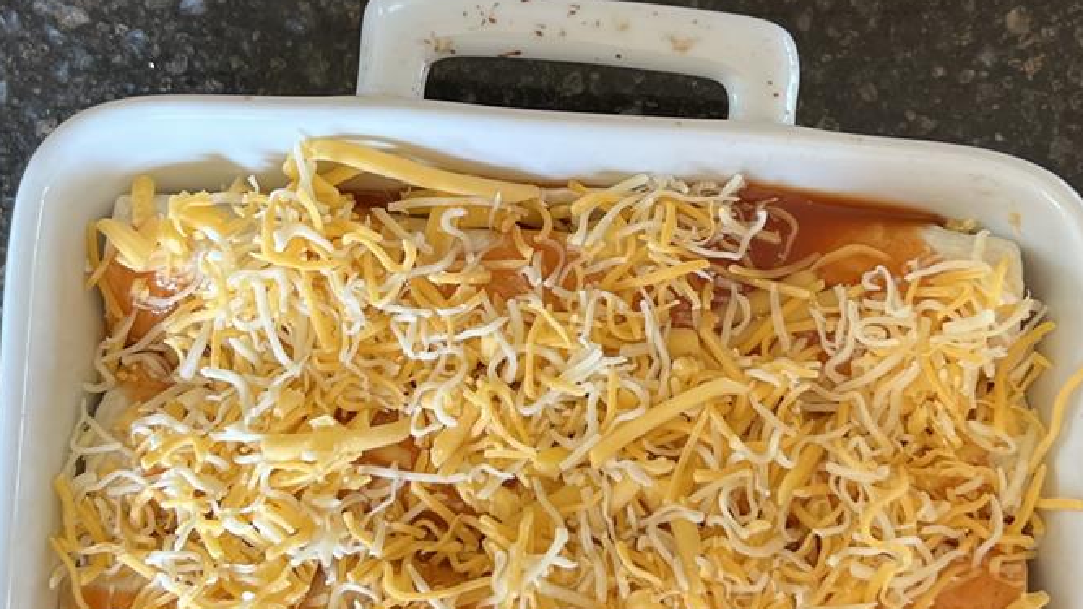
Prompt: Camera distance of the baking dish handle?
Response: About 0.413 m

